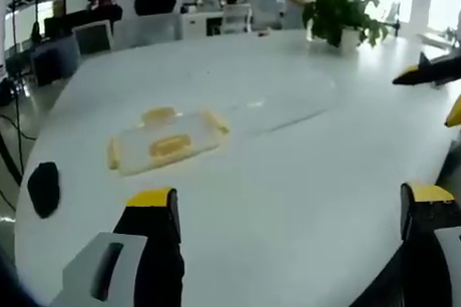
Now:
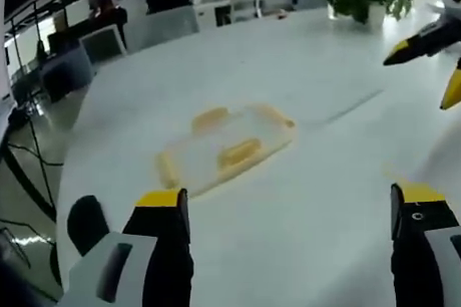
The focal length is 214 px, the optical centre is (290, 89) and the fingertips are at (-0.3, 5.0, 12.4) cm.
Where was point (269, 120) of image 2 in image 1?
[207, 124]
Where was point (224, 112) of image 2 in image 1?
[170, 112]
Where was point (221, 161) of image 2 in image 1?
[152, 150]
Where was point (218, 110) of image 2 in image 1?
[164, 110]
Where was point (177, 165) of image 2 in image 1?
[121, 150]
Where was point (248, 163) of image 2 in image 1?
[178, 156]
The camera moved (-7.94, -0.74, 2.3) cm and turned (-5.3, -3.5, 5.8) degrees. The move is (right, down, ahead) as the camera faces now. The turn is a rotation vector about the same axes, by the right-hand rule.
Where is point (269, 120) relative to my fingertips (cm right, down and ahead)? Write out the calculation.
Match in image 1: (207, 124)
Lens distortion: too large to triangulate
Depth by eye ≈ 32.4 cm
Right of the camera = (x − centre x) × depth / focal length = (269 − 290) × 32.4 / 214 = -3.2 cm
Down from the camera = (y − centre y) × depth / focal length = (120 − 89) × 32.4 / 214 = 4.7 cm
From the fingertips = (right, down, depth) − fingertips = (-3.2, 4.7, 32.4) − (-0.3, 5.0, 12.4) = (-2.9, -0.3, 20.0) cm
Between the fingers? no
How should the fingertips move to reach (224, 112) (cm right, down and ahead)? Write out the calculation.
Match in image 1: (170, 112)
Lens distortion: too large to triangulate
Depth by eye ≈ 31.5 cm
Right of the camera ≈ -10.0 cm
Down from the camera ≈ 3.5 cm
From the fingertips = (right, down, depth) − fingertips = (-10.0, 3.5, 31.5) − (-0.3, 5.0, 12.4) = (-9.7, -1.5, 19.1) cm
Between the fingers? no
